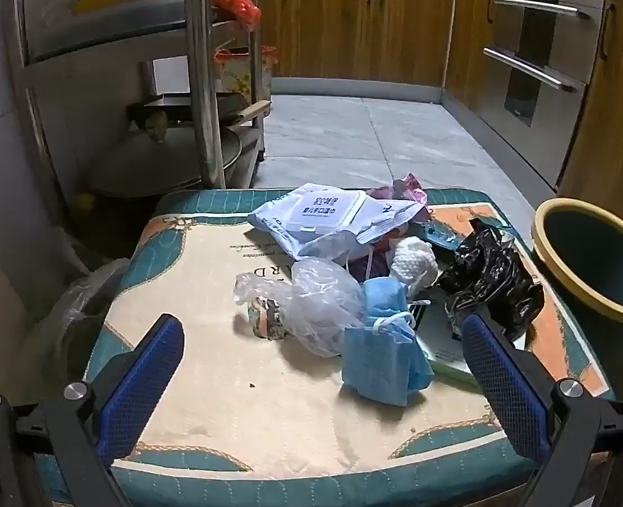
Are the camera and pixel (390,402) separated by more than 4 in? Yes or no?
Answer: Yes
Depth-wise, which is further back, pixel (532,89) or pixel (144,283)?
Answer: pixel (532,89)
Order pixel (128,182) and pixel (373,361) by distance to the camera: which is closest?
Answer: The nearer one is pixel (373,361).
